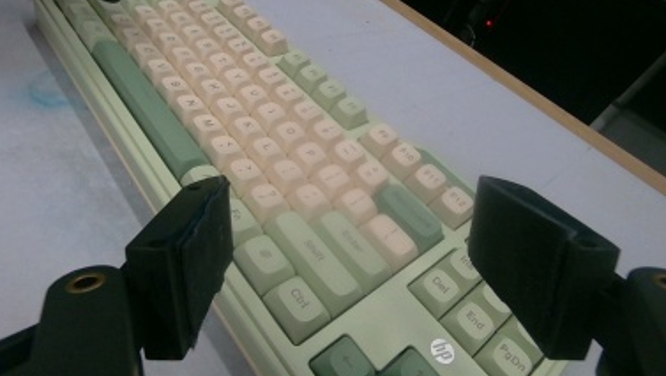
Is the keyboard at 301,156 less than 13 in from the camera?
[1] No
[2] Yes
2
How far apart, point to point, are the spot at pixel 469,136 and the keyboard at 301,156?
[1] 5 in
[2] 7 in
2
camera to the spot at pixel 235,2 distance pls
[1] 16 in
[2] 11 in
2
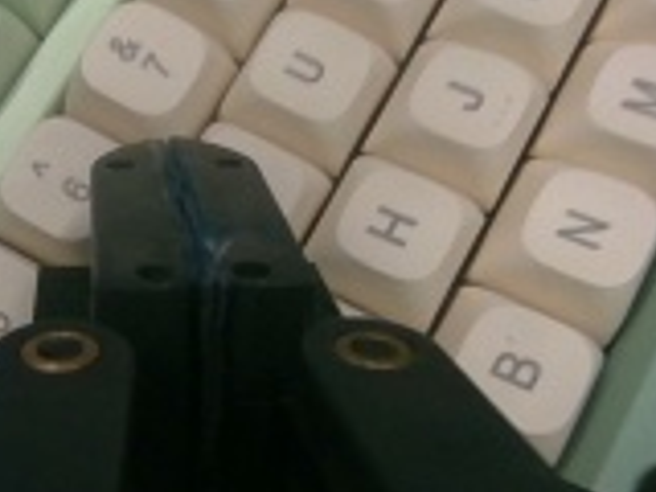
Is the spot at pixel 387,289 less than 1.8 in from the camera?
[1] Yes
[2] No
2
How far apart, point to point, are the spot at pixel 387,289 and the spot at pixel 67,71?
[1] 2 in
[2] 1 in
1
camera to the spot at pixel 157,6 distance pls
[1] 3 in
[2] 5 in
2
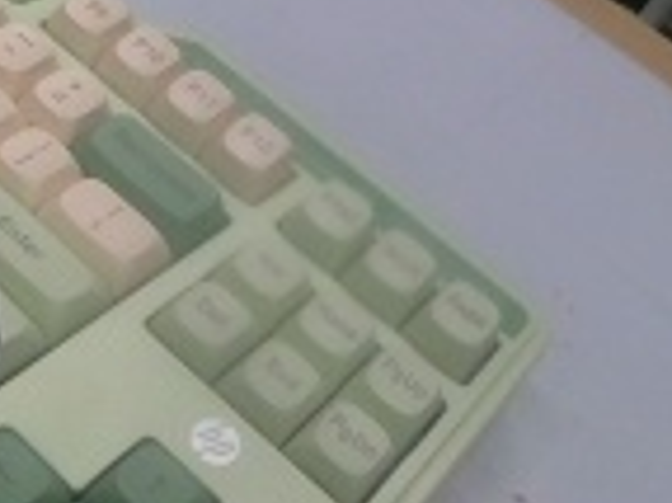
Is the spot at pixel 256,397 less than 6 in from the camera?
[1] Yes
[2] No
2
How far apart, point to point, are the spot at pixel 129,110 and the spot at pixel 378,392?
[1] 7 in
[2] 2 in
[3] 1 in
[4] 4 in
4
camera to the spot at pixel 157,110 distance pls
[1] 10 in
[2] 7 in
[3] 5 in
1
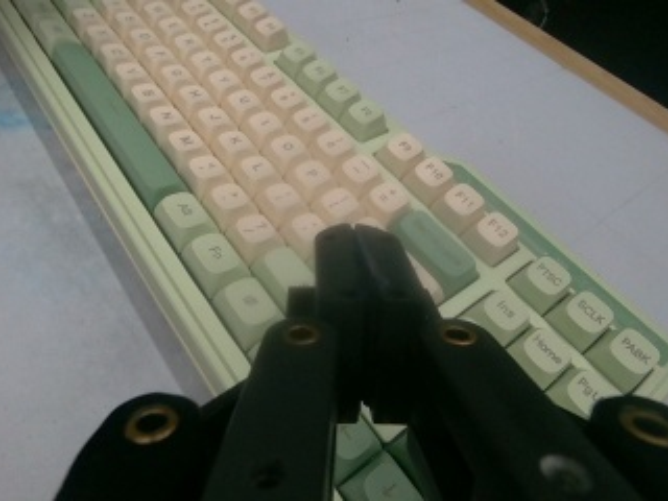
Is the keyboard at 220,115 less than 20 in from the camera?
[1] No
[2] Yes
2
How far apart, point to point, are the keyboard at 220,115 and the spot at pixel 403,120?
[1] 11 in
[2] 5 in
2
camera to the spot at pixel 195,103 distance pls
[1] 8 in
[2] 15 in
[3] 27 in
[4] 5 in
1
